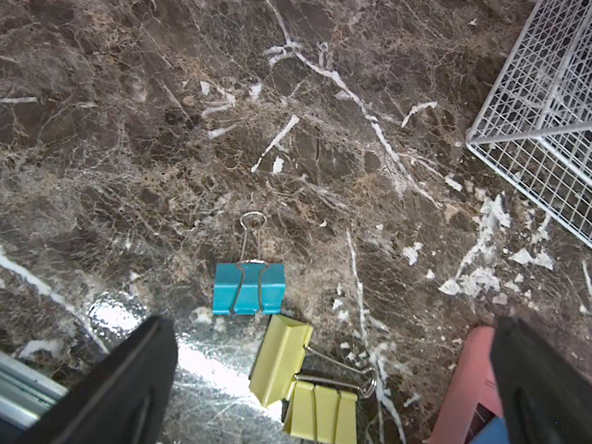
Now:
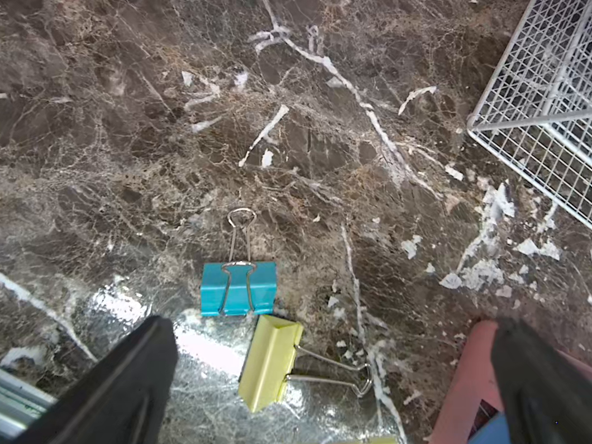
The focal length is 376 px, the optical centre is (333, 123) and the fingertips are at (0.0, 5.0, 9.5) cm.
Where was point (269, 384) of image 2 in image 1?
[279, 382]
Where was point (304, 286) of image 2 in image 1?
[310, 288]
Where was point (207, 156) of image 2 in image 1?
[222, 161]
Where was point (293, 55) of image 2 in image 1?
[304, 69]
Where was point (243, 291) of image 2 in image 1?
[254, 291]
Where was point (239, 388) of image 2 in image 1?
[250, 385]
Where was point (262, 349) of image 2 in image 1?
[274, 347]
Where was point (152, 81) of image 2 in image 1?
[172, 90]
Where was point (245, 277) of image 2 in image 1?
[257, 276]
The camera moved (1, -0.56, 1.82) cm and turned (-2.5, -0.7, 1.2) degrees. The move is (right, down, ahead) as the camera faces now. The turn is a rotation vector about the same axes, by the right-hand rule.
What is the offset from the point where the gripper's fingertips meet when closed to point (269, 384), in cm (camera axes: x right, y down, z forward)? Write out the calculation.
In image 1: (279, 382)
Lens distortion: small
With the camera's turn undone = (279, 382) rotated by (2.5, 0.7, -1.2) degrees = (290, 359)
Parallax in y = 359 - 384 = -25 px
Pixels from centre = 359 - 123 = 236 px
Depth = (focal length * move down - pixels from centre * move ahead) / parallax = (376 * (-0.56) - 236 * 1.82) / (-25) = (-210.56 - 429.52) / (-25) = -640.08 / (-25) = 25.6 cm
Right of the camera ~ -4.4 cm
Down from the camera ~ 16.6 cm
Offset = (right, down, depth) - fingertips = (-4.4, 16.6, 25.6) - (0.0, 5.0, 9.5) = (-4.4, 11.6, 16.1) cm
If I closed now, would that point be between the fingertips? no
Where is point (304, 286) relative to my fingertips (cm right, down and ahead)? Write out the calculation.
In image 1: (310, 288)
Lens distortion: small
With the camera's turn undone = (310, 288) rotated by (2.5, 0.7, -1.2) degrees = (318, 269)
Parallax in y = 269 - 286 = -17 px
Pixels from centre = 269 - 123 = 146 px
Depth = (focal length * move down - pixels from centre * move ahead) / parallax = (376 * (-0.56) - 146 * 1.82) / (-17) = (-210.56 - 265.72) / (-17) = -476.28 / (-17) = 28.0 cm
Right of the camera ~ -2.2 cm
Down from the camera ~ 11.4 cm
Offset = (right, down, depth) - fingertips = (-2.2, 11.4, 28.0) - (0.0, 5.0, 9.5) = (-2.2, 6.4, 18.5) cm
If I closed now, would that point be between the fingertips? no
